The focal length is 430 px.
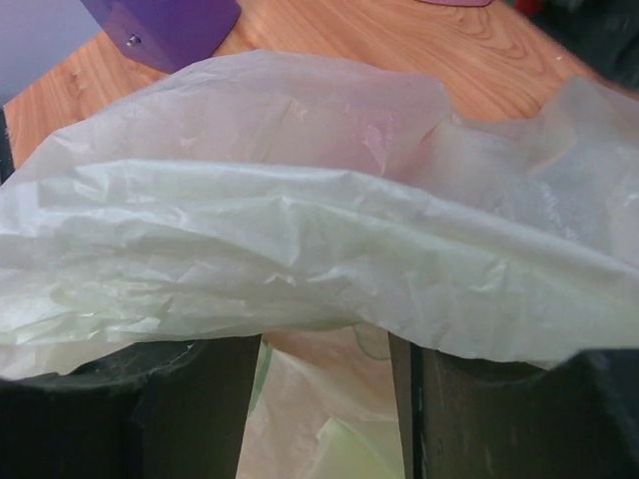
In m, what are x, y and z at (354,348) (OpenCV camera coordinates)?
(0.019, 0.059, 0.231)

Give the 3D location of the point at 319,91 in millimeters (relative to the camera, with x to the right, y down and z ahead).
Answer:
(0, -60, 174)

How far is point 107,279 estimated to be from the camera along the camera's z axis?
0.297 feet

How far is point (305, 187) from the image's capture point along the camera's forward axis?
0.09 metres

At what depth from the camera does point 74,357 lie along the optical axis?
0.311 ft

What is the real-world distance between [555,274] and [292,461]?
0.18m

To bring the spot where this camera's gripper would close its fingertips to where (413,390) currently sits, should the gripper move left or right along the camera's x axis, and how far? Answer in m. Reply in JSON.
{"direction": "right", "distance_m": 0.019}

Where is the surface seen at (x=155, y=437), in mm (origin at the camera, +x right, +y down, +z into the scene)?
(-26, 31, 69)

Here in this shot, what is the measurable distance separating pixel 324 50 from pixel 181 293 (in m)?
0.29

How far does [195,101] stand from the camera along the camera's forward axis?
0.572 feet

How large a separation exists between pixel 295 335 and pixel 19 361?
153 millimetres

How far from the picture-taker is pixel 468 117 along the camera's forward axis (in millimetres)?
264

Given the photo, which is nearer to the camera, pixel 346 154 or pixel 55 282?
pixel 55 282

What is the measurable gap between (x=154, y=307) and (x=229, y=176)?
0.104 ft

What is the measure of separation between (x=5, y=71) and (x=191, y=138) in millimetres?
492

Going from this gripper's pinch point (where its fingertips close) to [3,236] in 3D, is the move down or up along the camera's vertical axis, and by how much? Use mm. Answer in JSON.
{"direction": "up", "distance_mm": 18}

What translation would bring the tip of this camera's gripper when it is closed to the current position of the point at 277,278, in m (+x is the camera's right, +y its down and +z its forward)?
(-0.010, -0.009, -0.062)

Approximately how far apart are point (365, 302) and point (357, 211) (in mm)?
18

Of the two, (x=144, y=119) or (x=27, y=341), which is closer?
(x=27, y=341)

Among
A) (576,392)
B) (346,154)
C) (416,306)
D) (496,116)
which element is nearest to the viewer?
(576,392)

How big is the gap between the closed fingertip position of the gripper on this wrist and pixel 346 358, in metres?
0.09

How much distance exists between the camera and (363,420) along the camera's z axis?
0.695ft

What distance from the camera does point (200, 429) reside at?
0.09 metres

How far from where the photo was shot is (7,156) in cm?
45.0

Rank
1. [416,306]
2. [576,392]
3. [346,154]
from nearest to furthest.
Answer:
[576,392] → [416,306] → [346,154]

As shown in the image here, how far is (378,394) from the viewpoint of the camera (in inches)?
8.55

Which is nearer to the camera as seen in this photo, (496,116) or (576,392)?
(576,392)
